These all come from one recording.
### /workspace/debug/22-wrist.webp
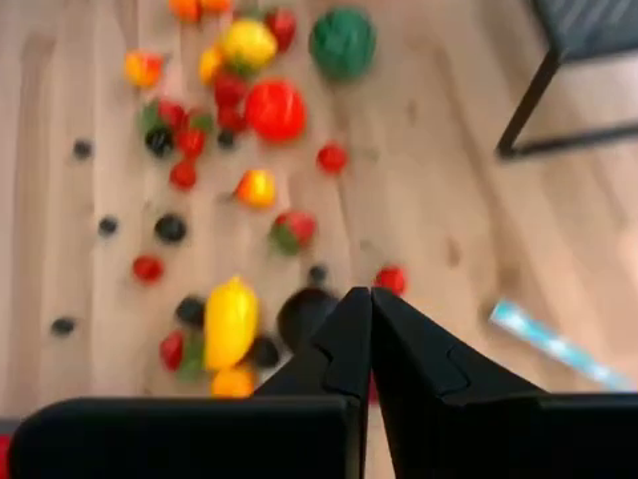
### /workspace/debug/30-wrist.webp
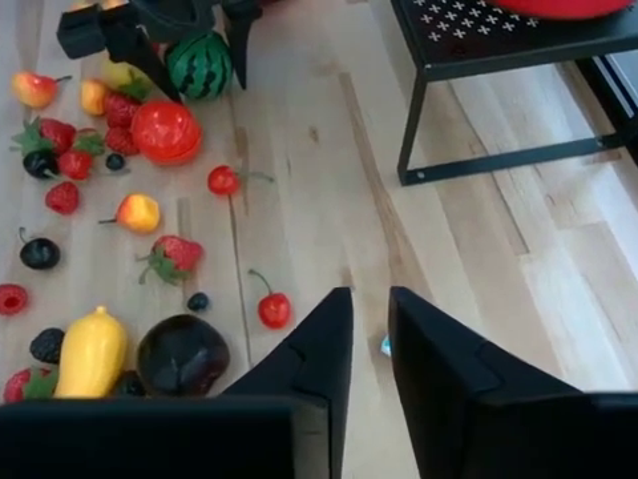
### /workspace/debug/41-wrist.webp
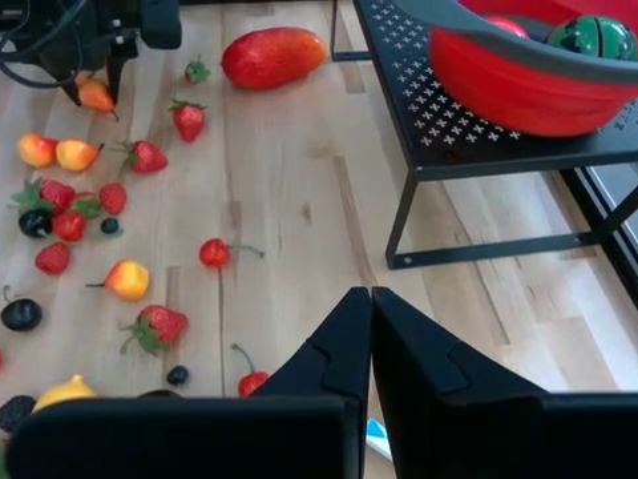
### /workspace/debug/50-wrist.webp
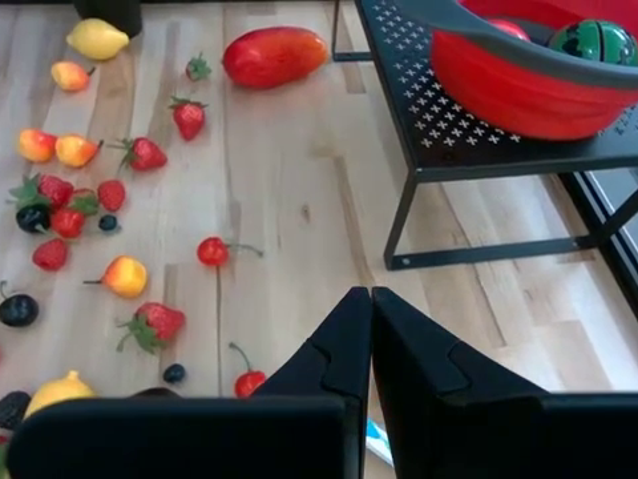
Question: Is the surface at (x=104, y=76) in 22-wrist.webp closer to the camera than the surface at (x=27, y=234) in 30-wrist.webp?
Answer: no

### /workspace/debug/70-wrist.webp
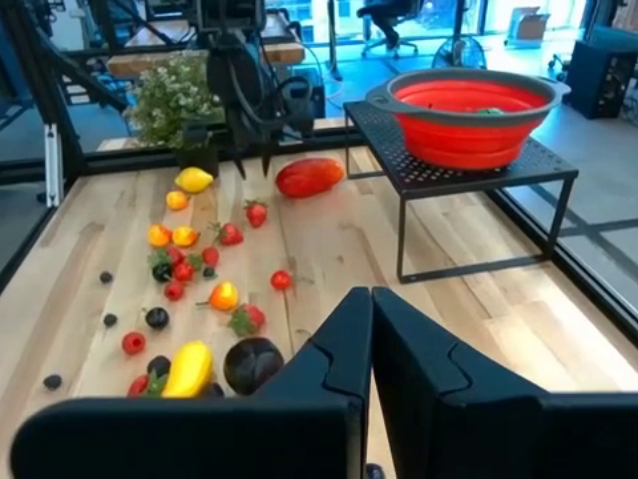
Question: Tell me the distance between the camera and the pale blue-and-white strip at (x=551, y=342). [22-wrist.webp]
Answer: 32 cm

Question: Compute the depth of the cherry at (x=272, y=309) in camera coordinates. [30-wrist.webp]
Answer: 31 cm

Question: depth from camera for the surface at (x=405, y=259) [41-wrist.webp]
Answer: 39 cm

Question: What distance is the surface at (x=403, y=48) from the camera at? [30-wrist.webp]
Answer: 44 cm

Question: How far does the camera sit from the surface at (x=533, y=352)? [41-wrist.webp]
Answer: 34 cm

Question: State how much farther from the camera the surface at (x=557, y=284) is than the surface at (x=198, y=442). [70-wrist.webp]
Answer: 49 cm

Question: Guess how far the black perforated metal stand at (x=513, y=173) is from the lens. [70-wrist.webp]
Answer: 48 cm

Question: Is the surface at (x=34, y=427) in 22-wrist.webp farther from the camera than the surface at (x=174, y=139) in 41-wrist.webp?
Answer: no

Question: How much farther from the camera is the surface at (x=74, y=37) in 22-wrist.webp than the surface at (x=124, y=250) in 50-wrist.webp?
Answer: 9 cm

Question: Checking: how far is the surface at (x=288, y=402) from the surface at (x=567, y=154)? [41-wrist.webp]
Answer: 30 cm

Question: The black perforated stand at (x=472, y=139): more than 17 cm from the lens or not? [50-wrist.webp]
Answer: yes

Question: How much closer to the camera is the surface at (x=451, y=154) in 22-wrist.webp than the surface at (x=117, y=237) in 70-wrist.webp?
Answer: 29 cm

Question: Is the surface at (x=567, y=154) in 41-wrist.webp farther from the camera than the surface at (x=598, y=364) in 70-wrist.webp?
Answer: no

